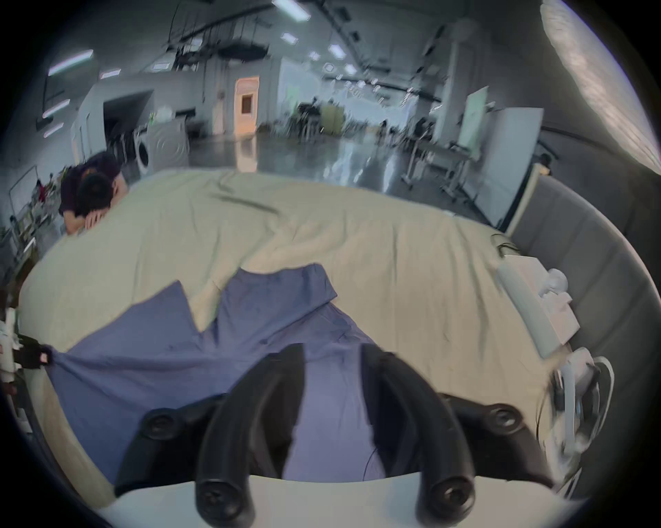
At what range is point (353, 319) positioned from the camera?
11.23 inches

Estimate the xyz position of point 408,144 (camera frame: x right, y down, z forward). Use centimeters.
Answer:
(251.3, -383.0, 521.9)

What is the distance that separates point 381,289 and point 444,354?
15.5 cm

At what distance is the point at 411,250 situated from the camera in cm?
44.5

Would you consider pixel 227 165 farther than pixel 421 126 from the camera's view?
No

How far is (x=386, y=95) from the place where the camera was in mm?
4523

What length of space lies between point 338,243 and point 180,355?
359 mm

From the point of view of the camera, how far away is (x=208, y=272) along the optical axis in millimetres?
311

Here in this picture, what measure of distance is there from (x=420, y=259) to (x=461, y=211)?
2.588 m

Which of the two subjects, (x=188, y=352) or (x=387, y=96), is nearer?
(x=188, y=352)

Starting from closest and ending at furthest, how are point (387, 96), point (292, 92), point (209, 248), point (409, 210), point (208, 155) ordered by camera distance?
point (209, 248) → point (409, 210) → point (208, 155) → point (387, 96) → point (292, 92)

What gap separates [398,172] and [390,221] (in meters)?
3.311

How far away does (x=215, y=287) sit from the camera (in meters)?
0.290

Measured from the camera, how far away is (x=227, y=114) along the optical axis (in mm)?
5179

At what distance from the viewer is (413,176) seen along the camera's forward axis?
303.3 cm

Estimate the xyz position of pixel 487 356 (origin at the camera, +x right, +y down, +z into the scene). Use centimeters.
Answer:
(27.2, 16.1, 24.4)

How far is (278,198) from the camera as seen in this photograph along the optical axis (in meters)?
0.570

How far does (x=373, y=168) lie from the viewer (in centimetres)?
314.3

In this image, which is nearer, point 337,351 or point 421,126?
point 337,351

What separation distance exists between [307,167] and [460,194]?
8.877 ft

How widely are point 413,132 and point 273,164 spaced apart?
4919 mm

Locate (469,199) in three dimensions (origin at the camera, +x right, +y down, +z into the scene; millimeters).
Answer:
(2441, -1145, 2767)

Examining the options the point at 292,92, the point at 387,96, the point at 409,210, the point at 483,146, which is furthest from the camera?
the point at 292,92
